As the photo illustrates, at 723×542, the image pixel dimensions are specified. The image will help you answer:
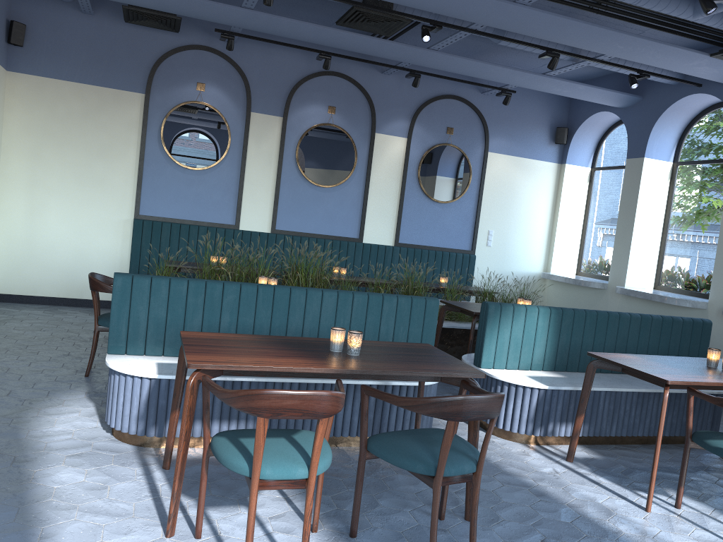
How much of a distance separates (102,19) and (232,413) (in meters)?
5.83

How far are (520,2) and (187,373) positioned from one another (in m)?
4.19

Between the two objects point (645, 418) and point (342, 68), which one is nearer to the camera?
point (645, 418)

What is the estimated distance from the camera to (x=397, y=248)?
887cm

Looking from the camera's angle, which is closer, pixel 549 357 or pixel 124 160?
pixel 549 357

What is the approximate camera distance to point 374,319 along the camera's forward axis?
436cm

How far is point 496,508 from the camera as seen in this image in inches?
132

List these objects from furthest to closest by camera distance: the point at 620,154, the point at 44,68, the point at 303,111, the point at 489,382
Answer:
the point at 620,154 → the point at 303,111 → the point at 44,68 → the point at 489,382

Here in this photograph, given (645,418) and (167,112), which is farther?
(167,112)

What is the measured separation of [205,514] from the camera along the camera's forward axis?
292cm

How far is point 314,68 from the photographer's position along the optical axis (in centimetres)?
829

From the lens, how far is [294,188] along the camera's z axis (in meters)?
8.39

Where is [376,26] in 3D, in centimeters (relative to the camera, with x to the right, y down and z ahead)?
(16, -252, 646)

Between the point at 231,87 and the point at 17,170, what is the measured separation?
2.73m

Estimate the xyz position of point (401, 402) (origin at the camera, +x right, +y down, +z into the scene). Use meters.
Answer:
(0.17, 0.55, 2.62)

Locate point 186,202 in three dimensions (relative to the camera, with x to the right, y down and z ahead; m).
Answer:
(-2.22, -0.87, 7.96)

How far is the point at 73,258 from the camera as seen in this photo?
761cm

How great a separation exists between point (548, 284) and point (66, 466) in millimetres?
7877

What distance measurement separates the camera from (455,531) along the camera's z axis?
3032 mm

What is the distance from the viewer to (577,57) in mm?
6717

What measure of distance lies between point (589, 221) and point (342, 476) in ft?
24.3

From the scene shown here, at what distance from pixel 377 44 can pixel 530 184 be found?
3685 mm

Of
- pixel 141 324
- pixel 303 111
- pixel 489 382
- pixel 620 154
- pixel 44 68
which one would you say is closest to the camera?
pixel 141 324
